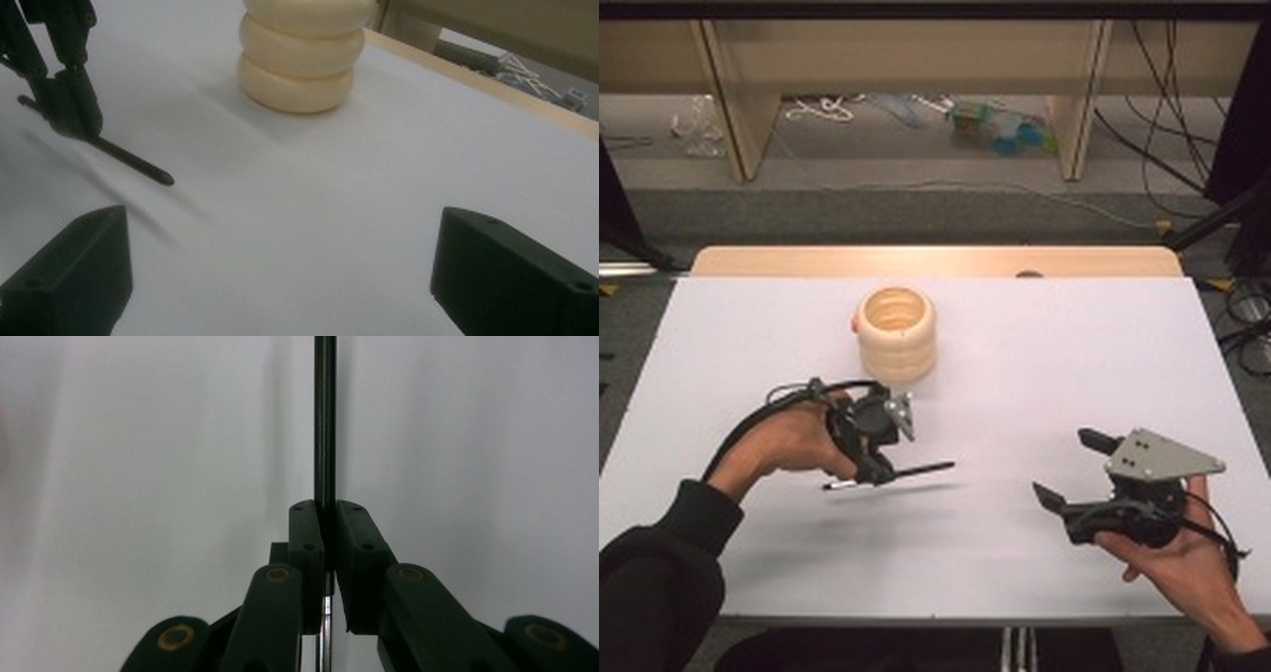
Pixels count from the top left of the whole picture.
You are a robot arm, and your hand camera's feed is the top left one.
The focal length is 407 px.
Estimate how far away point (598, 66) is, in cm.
123.4
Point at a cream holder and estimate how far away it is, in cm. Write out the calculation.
Pixel: (304, 41)
Endpoints: (241, 44), (362, 44)
Size in pixels = 362 − 241 = 121 px
Actual size ≈ 9.5 cm
Depth = focal length × actual size ÷ size in pixels = 407 × 9.5 ÷ 121 = 32.0 cm
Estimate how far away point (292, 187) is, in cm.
27.3
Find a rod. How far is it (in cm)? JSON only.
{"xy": [133, 161], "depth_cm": 25.9}
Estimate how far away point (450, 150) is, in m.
0.321
